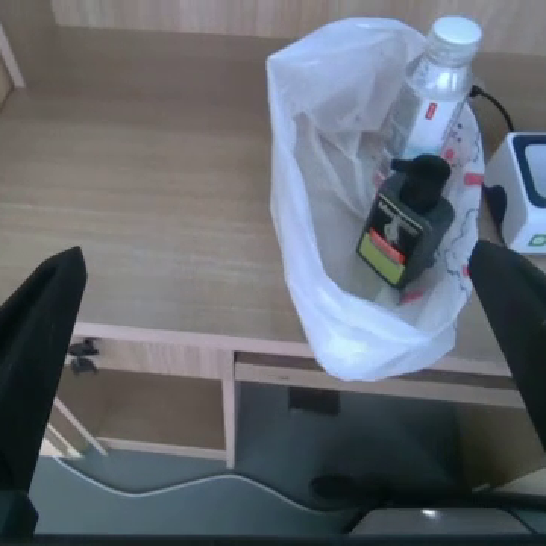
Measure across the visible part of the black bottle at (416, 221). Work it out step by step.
Real size ≈ 6.1 cm
Edges: (375, 202), (442, 234)
Size in pixels = √((442 − 375)² + (234 − 202)²) = 74 px
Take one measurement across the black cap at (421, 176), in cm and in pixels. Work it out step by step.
Real size ≈ 4.7 cm
Edges: (418, 155), (428, 212)
Size in pixels = √((428 − 418)² + (212 − 155)²) = 58 px
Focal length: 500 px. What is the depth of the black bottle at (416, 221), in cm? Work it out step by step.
Depth = focal length × real size / size in pixels = 500 × 6.1 / 74 = 41.2 cm
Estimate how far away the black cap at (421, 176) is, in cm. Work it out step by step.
Depth = focal length × real size / size in pixels = 500 × 4.7 / 58 = 40.5 cm
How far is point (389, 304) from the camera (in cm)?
46.5
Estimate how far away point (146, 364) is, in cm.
56.9
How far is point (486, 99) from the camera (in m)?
0.63
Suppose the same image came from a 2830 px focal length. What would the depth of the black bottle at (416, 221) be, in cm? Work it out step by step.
Depth = focal length × real size / size in pixels = 2830 × 6.1 / 74 = 233.3 cm
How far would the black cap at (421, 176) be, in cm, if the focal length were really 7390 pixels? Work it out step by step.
Depth = focal length × real size / size in pixels = 7390 × 4.7 / 58 = 598.8 cm
